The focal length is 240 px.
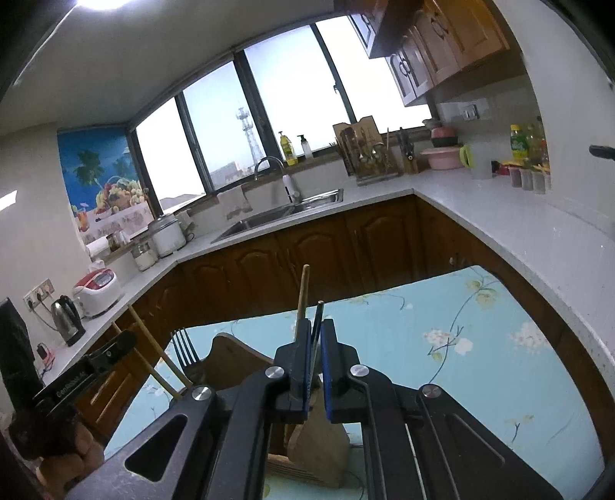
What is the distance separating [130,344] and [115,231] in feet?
6.521

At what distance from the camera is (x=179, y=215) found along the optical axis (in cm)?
175.1

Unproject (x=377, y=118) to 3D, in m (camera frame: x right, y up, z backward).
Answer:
(0.483, 1.072, -1.462)

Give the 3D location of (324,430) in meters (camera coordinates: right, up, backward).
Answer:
(0.010, -0.134, -0.157)

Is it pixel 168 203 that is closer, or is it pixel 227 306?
pixel 227 306

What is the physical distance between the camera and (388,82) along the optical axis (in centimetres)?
131.8

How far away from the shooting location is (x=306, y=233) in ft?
3.840

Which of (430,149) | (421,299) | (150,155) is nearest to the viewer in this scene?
(421,299)

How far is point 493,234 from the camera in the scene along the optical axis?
1.319ft

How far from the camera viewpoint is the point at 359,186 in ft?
4.686

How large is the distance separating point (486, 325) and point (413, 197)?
34.14 inches

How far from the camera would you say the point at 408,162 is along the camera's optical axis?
1.271m

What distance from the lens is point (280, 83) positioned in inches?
57.02

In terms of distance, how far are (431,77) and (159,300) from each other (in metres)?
1.855

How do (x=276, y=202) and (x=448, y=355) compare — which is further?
(x=276, y=202)

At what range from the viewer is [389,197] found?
3.408 ft

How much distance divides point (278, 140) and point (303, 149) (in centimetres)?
27.2
